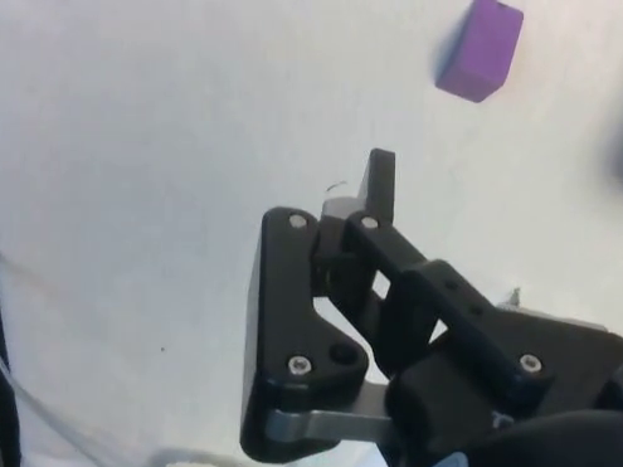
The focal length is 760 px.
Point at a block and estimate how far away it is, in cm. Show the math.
Position in the image: (476, 69)
Edge pixels: (460, 40), (510, 63)
Size in pixels = √((510 - 460)² + (63 - 40)²) = 55 px
Actual size ≈ 3.0 cm
Distance = focal length × actual size / size in pixels = 760 × 3.0 / 55 = 41.5 cm
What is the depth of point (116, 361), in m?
0.624
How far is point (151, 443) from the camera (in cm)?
69.4
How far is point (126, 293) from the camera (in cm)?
57.4
